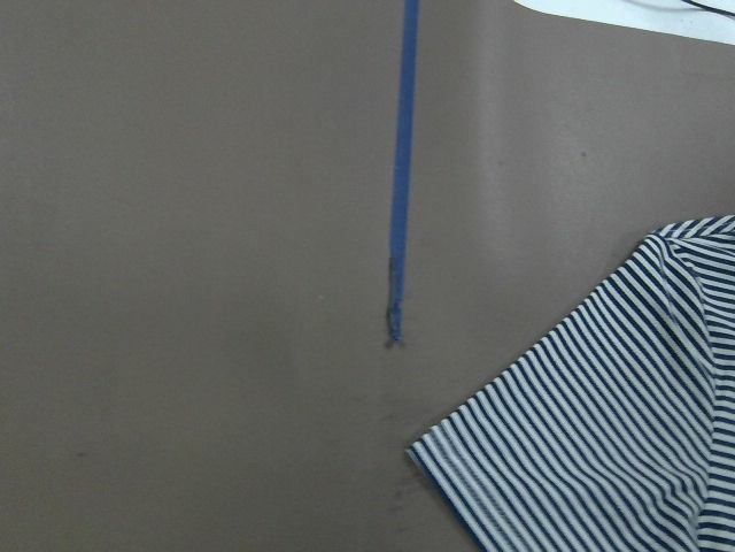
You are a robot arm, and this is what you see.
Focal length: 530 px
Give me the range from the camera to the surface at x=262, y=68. 34.0 cm
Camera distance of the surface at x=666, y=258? 32.8 cm
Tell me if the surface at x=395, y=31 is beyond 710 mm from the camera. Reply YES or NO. NO
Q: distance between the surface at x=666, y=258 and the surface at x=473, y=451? 17.1 cm
